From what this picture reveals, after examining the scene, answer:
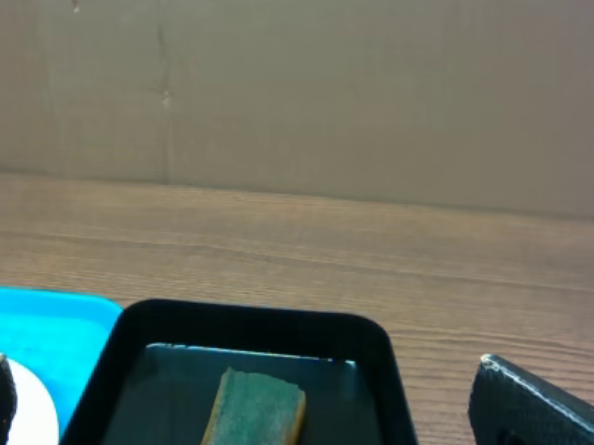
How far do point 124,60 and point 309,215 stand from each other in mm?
303

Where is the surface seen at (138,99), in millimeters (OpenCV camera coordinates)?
(-205, -160, 594)

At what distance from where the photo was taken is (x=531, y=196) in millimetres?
654

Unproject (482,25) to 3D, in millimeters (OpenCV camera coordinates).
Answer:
(207, -222, 555)

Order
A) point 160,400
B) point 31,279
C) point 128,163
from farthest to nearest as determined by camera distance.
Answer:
point 128,163 → point 31,279 → point 160,400

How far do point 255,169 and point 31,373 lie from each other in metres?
0.403

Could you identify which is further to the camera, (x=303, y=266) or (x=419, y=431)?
(x=303, y=266)

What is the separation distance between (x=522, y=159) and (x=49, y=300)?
0.566 m

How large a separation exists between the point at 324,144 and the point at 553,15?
287mm

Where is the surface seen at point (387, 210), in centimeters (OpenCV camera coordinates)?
(11.3, -1.6, 62.7)

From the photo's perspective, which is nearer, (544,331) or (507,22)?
(544,331)

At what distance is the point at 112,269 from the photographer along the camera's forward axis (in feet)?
1.482

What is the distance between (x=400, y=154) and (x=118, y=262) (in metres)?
0.374

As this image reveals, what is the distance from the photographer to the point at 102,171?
0.644 m

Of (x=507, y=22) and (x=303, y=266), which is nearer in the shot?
(x=303, y=266)

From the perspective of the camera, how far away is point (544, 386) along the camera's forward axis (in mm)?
83

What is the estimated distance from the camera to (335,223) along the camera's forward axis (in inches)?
22.75

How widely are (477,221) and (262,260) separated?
0.293m

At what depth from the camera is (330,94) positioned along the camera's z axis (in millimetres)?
593

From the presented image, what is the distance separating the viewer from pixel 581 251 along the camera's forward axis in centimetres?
57.5

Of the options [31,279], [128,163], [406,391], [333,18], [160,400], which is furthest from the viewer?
[128,163]

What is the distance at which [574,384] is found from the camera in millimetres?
377

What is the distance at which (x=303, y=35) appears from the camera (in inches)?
22.01
